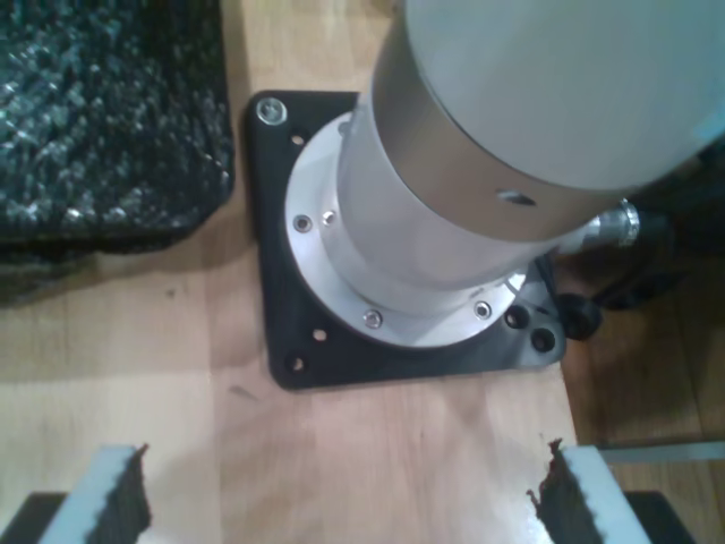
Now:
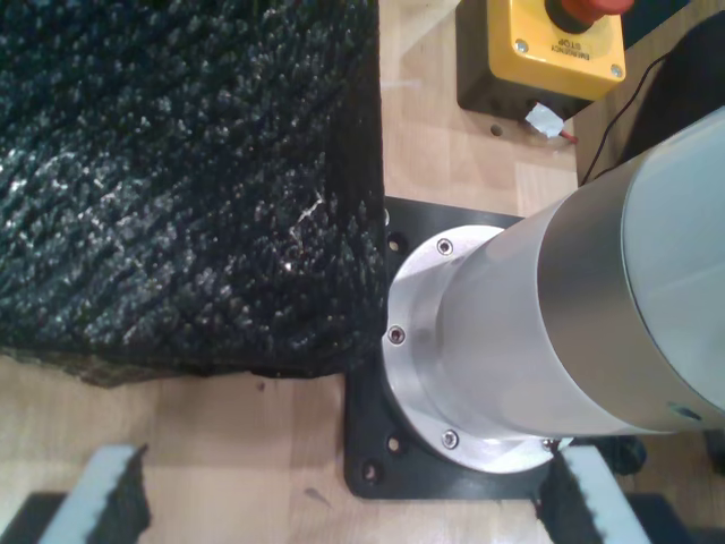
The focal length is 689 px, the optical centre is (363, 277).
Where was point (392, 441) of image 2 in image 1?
[318, 332]
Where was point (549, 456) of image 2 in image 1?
[485, 324]
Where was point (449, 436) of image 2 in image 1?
[371, 317]
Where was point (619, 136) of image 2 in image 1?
hidden
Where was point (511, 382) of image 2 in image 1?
[389, 231]
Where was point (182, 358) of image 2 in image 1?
[7, 235]
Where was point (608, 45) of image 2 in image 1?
out of view
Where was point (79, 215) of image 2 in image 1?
out of view
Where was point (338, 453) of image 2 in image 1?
[261, 350]
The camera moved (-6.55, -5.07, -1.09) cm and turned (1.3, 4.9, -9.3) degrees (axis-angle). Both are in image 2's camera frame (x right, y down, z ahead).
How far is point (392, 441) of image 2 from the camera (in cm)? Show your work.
Match in image 1: (318, 332)
Lens distortion: small
Without the rotation = (318, 332) rotated by (-1.3, -4.9, 9.3) degrees = (249, 335)
Shift in x = 249 - 392 = -143 px
Pixels from centre = 249 - 363 = -114 px
Depth = (focal length × move right - pixels from centre × move ahead) / shift = (689 × (-6.55) - (-114) × (-1.09)) / (-143) = (-4512.95 - 124.26) / (-143) = -4637.21 / (-143) = 32.4 cm
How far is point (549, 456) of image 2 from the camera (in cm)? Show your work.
Match in image 1: (485, 324)
Lens distortion: small
Without the rotation = (485, 324) rotated by (-1.3, -4.9, 9.3) degrees = (415, 353)
Shift in x = 415 - 549 = -134 px
Pixels from centre = 415 - 363 = 52 px
Depth = (focal length × move right - pixels from centre × move ahead) / shift = (689 × (-6.55) - 52 × (-1.09)) / (-134) = (-4512.95 - (-56.68)) / (-134) = -4456.27 / (-134) = 33.3 cm
